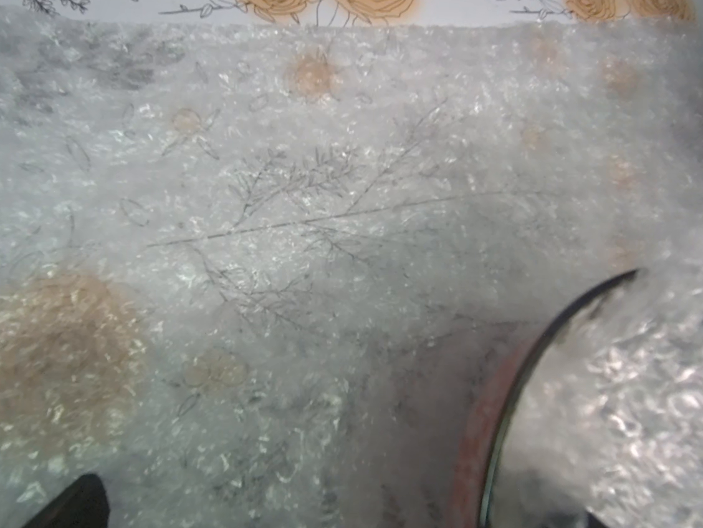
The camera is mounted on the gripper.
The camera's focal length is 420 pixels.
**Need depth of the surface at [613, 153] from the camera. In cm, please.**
18 cm

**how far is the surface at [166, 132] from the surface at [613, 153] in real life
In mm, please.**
175 mm

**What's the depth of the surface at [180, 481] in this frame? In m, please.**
0.11 m

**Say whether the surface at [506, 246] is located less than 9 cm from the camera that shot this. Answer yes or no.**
no

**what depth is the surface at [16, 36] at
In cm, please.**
12 cm

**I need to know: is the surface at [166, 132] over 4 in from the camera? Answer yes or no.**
yes

